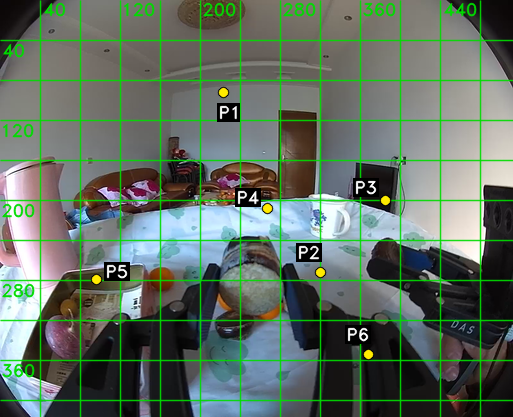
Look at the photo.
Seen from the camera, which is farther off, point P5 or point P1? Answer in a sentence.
In terms of distance to the camera, between point P5 and point P1 the larger belongs to point P1.
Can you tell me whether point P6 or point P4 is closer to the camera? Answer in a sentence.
Of point P6 and point P4, the shallower in depth is point P6.
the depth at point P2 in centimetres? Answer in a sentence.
Point P2 sits 31.5 centimetres from the camera.
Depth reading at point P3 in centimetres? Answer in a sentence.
Point P3 lies at roughly 134.1 centimetres from the camera.
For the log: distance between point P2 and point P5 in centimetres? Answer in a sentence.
The direct distance between point P2 and point P5 works out to 36.7 centimetres.
